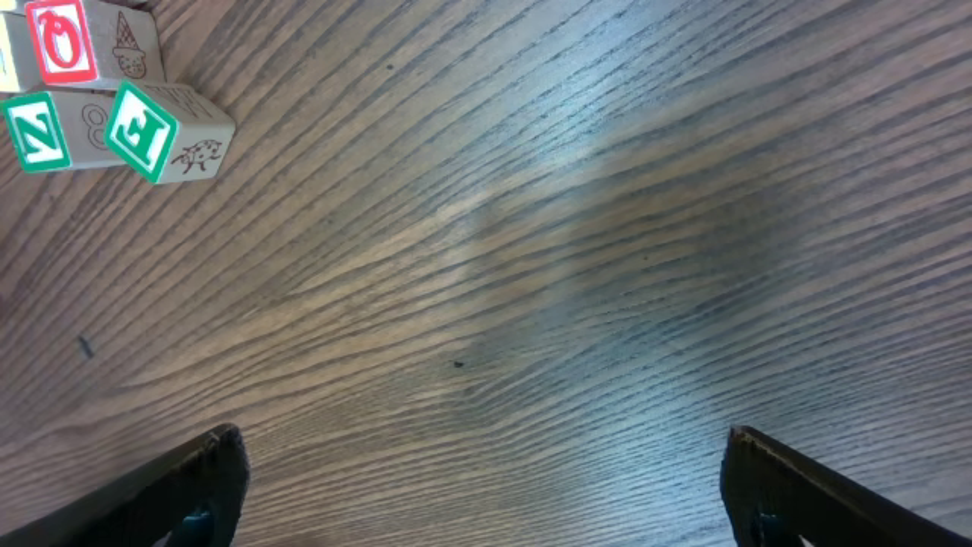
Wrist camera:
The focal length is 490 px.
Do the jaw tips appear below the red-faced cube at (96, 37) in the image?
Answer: yes
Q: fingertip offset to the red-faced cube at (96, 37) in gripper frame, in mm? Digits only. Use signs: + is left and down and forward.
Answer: [+147, -75, +133]
